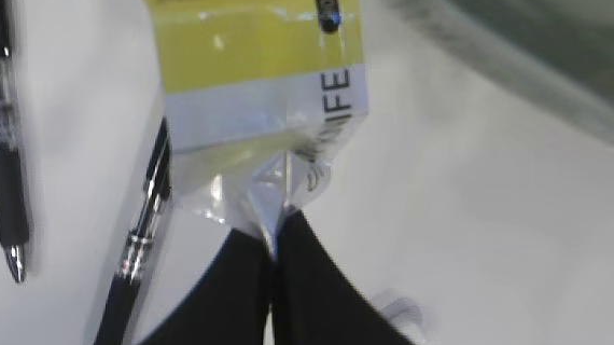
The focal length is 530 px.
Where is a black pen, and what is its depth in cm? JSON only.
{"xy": [126, 280], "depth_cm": 21.9}
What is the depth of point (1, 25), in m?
0.21
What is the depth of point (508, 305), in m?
0.23
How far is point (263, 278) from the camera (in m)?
0.09
